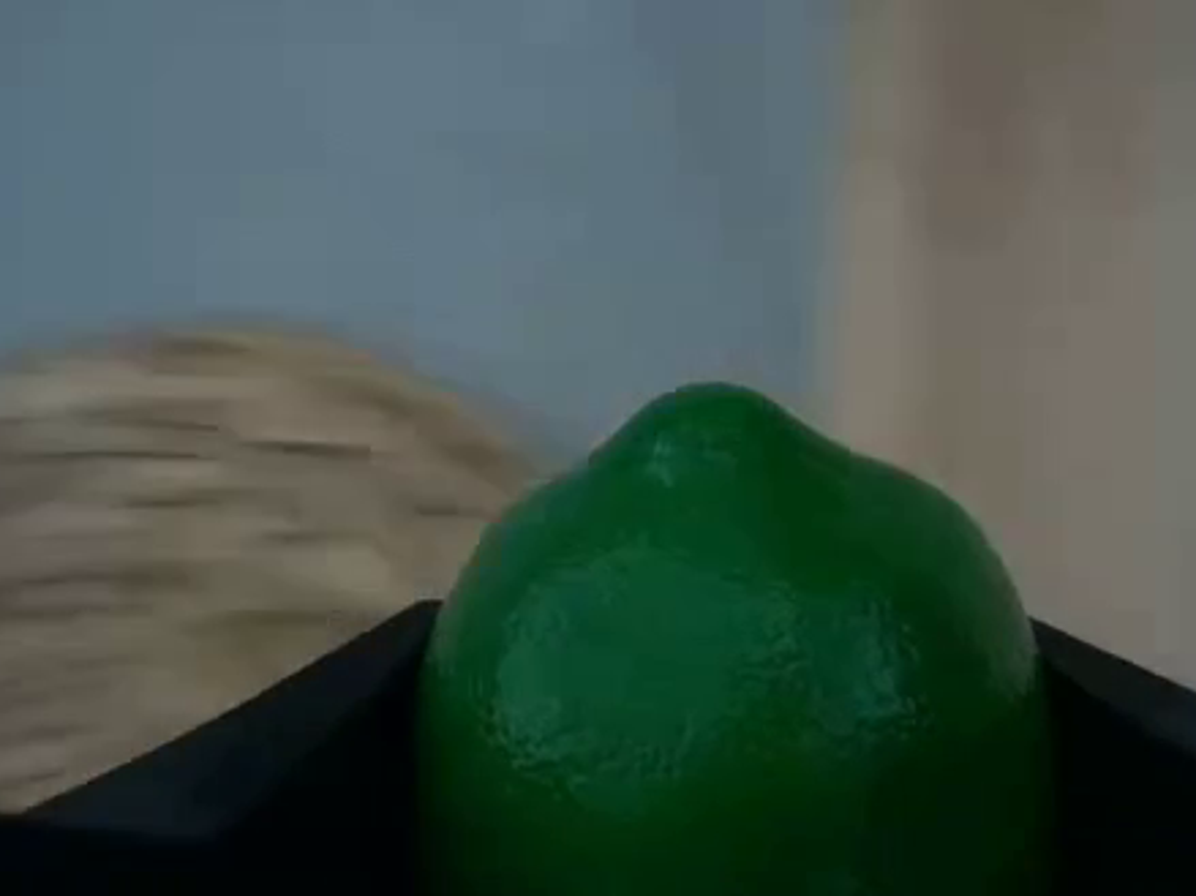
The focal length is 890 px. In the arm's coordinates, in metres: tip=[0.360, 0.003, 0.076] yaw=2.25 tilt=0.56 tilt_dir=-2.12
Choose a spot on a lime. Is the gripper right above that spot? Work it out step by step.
Lime: pixel (731, 712)
Going straight down, the gripper lands at: (719, 651)
Gap right in the picture ~ 0.006 m
Gap up in the picture ~ -0.005 m
Picture right, in the arm's axes = (cos(yaw), sin(yaw)) = (cos(2.25), sin(2.25)) = (-0.628, 0.778)
Picture up, in the arm's axes = (-sin(yaw), cos(yaw)) = (-0.778, -0.628)
Move = gap right * picture right + gap up * picture up = 0.006 * (-0.628, 0.778) + (-0.005) * (-0.778, -0.628) = (0.000, 0.008) m
Target = tip + move = (0.360, 0.003) + (0.000, 0.008) = (0.360, 0.011) m
Length of the move = sqrt(0.000**2 + 0.008**2) = 0.008 m
Lined up (within 0.02 m)? 0.008 < 0.02, so yes
